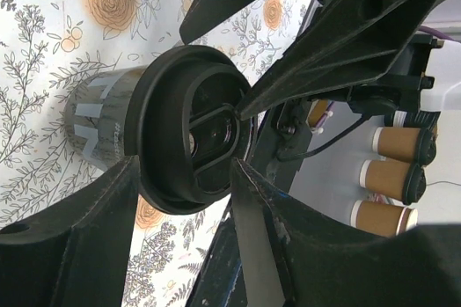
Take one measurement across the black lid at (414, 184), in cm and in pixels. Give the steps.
Actual size ≈ 7.7 cm
Edges: (410, 204), (419, 166)
Size in the image = √((419 − 410)² + (204 − 166)²) = 39 px
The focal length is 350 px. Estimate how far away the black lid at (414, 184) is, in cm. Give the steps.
Depth = focal length × actual size ÷ size in the image = 350 × 7.7 ÷ 39 = 69.1 cm
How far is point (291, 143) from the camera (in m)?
0.466
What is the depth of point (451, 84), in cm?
33.6
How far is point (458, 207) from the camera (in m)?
1.859
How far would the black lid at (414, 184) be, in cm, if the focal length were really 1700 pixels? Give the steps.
Depth = focal length × actual size ÷ size in the image = 1700 × 7.7 ÷ 39 = 335.6 cm
